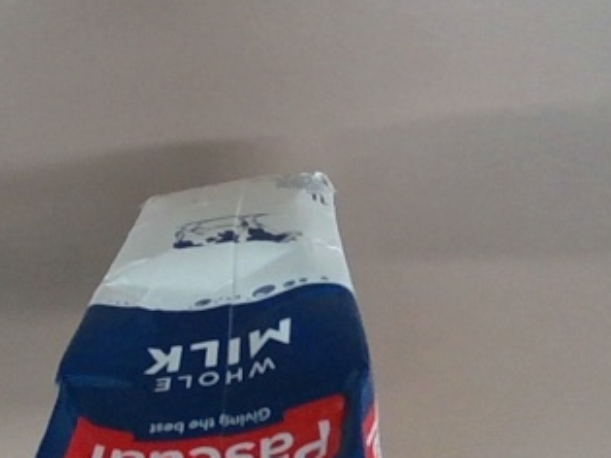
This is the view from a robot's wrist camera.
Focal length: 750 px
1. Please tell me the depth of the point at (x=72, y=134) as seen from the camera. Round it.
41 centimetres, roughly.
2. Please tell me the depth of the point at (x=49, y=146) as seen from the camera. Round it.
41 centimetres, roughly.
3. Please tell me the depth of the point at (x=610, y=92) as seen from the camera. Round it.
39 centimetres, roughly.
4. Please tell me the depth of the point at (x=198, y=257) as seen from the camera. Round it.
21 centimetres, roughly.
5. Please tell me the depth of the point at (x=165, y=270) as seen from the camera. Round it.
20 centimetres, roughly.
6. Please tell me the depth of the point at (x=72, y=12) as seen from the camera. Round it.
38 centimetres, roughly.
